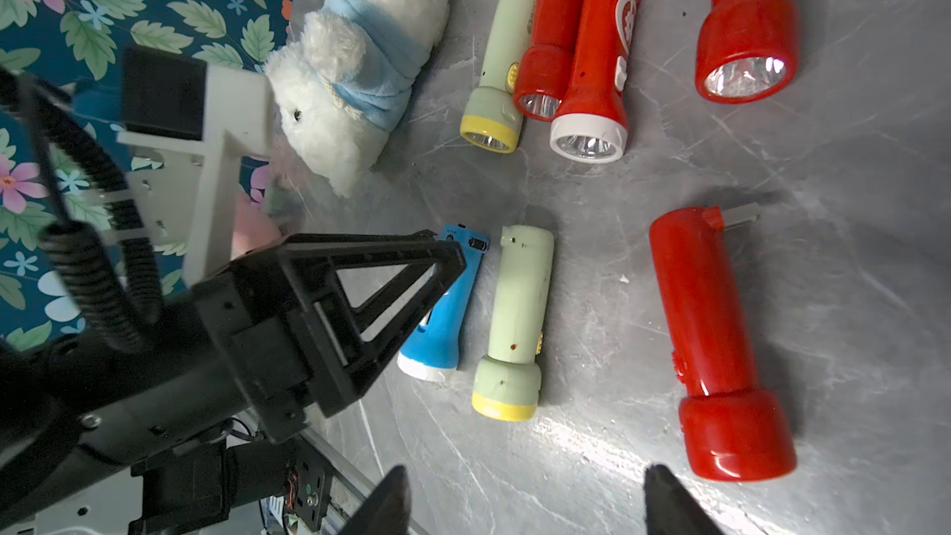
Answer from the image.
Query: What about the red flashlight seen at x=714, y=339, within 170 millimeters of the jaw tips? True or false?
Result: True
